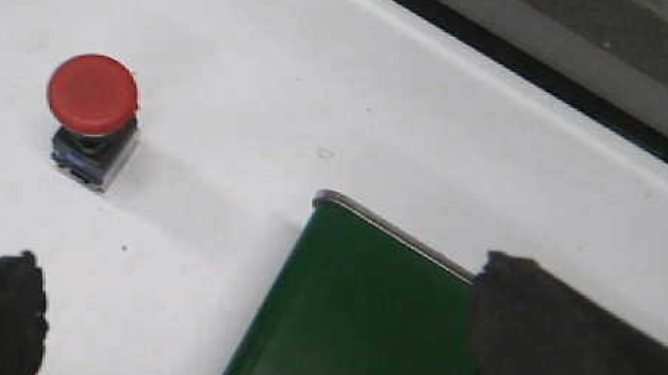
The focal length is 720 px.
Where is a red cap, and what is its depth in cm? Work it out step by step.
Location: (93, 90)
Edge pixels: (49, 95), (136, 95)
Apparent span = 136 - 49 = 87 px
Actual span ≈ 3.6 cm
Distance from the camera = focal length · actual span / apparent span = 720 · 3.6 / 87 = 29.8 cm
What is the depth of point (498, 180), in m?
0.410
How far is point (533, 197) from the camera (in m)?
0.410
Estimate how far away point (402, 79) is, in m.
0.425
